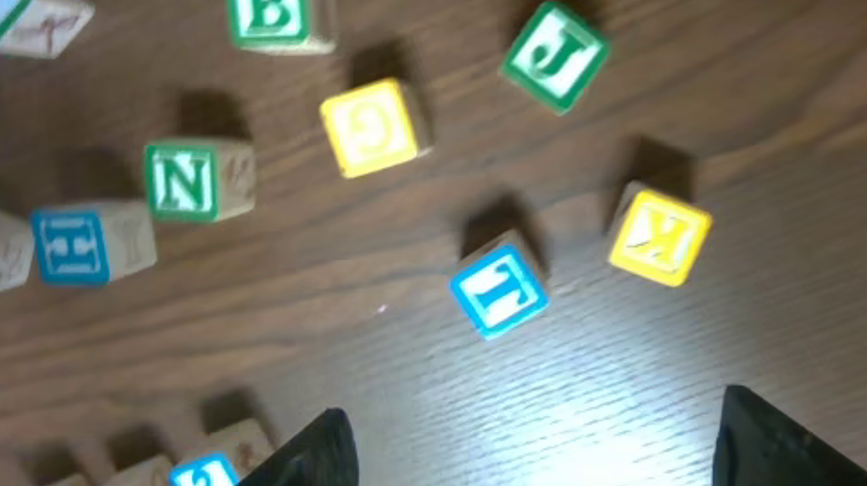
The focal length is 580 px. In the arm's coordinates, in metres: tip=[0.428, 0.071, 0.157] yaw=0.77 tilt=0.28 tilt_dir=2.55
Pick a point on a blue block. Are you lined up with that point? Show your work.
Blue block: at (499, 293)
Going straight down, the gripper lands at: (544, 261)
Error right in the image ≈ -0.017 m
Error up in the image ≈ -0.009 m
Image right, in the arm's axes = (cos(yaw), sin(yaw)) = (cos(0.77), sin(0.77)) = (0.718, 0.696)
Image up, in the arm's axes = (-sin(yaw), cos(yaw)) = (-0.696, 0.718)
Move = error right × image right + error up × image up = -0.017 × (0.718, 0.696) + (-0.009) × (-0.696, 0.718) = (-0.006, -0.018) m
New position = tip + move = (0.428, 0.071) + (-0.006, -0.018) = (0.422, 0.053) m
Length of the move = √((-0.006)² + (-0.018)²) = 0.019 m
Lined up (within 0.02 m)? 0.019 < 0.02, so yes
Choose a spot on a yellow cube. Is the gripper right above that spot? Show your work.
Yellow cube: at (659, 223)
Going straight down, the gripper lands at: (544, 261)
Error right in the image ≈ 0.044 m
Error up in the image ≈ 0.020 m
Image right, in the arm's axes = (cos(yaw), sin(yaw)) = (cos(0.77), sin(0.77)) = (0.718, 0.696)
Image up, in the arm's axes = (-sin(yaw), cos(yaw)) = (-0.696, 0.718)
Move = error right × image right + error up × image up = 0.044 × (0.718, 0.696) + 0.020 × (-0.696, 0.718) = (0.018, 0.045) m
New position = tip + move = (0.428, 0.071) + (0.018, 0.045) = (0.446, 0.116) m
Length of the move = √(0.018² + 0.045²) = 0.048 m
Lined up (within 0.02 m)? 0.048 ≥ 0.02, so no
